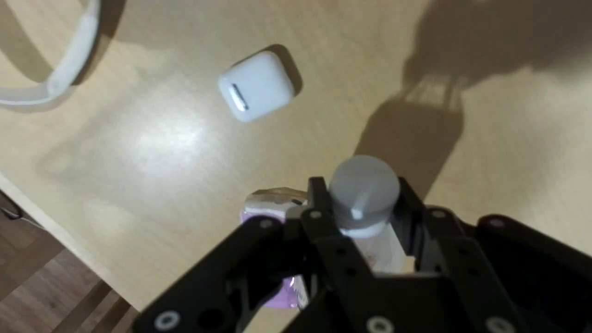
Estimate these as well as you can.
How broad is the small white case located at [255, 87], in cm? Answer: About 5.1 centimeters.
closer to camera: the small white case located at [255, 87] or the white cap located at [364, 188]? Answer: The white cap.
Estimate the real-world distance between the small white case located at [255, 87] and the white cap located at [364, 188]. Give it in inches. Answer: About 5.4 inches.
